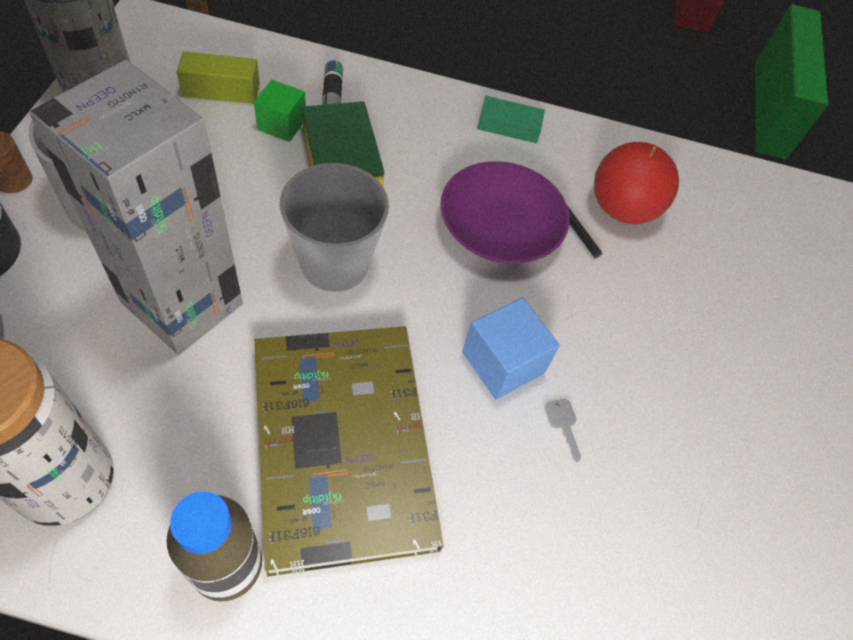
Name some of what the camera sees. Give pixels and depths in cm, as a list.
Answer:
- box [146,199]: 40.5 cm
- key [564,422]: 54.3 cm

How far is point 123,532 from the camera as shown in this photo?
1.540 ft

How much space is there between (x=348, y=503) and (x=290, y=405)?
0.08 meters

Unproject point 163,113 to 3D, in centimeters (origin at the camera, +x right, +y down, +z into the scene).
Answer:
(-14.9, -11.7, 40.0)

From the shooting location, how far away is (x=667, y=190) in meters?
0.61

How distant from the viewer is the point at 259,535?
18.81 inches

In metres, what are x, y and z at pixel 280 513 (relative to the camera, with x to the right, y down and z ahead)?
(-0.097, 0.128, 0.469)

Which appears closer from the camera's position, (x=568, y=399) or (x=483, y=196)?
(x=568, y=399)

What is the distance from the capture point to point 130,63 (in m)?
0.42

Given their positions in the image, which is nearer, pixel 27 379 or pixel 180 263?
pixel 27 379

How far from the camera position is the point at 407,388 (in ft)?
1.73

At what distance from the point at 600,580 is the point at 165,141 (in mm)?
395

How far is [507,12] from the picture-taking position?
7.580 feet

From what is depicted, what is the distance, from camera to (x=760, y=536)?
0.52m

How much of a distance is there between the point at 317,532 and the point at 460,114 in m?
0.44

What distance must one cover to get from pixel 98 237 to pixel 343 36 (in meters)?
1.88

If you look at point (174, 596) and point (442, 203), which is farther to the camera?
point (442, 203)

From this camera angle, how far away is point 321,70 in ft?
2.37
